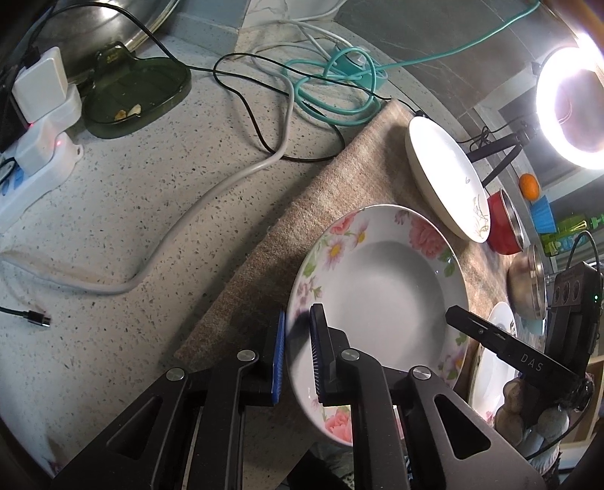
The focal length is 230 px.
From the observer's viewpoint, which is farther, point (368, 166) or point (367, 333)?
point (368, 166)

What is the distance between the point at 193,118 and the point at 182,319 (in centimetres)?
18.6

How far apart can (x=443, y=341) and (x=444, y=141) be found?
275 mm

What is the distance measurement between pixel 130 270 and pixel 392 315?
204 millimetres

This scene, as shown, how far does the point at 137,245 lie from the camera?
144 millimetres

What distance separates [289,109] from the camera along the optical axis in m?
0.221

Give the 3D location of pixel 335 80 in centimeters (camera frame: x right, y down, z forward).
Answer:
(5.5, -25.4, 27.5)

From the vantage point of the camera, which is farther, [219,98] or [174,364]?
[219,98]

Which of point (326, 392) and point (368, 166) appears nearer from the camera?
point (326, 392)

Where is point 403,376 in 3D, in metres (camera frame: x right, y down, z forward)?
(0.039, 0.047, 0.070)

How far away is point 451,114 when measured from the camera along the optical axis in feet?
1.187

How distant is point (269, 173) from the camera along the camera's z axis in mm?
200

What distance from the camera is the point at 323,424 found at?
102mm

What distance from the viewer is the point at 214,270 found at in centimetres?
16.1

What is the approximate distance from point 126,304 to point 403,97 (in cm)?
55.6

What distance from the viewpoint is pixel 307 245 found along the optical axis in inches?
6.39

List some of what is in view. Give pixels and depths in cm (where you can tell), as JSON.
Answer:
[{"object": "brown cloth", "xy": [340, 181], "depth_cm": 18.6}, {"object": "floral deep plate", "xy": [381, 298], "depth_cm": 16.8}, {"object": "ring light", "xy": [570, 109]}, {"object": "speckled counter", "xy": [132, 226], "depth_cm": 14.5}, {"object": "dark green tray", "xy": [140, 94], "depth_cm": 15.8}, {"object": "metal bowl", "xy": [529, 279]}]

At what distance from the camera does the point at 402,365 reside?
0.160m
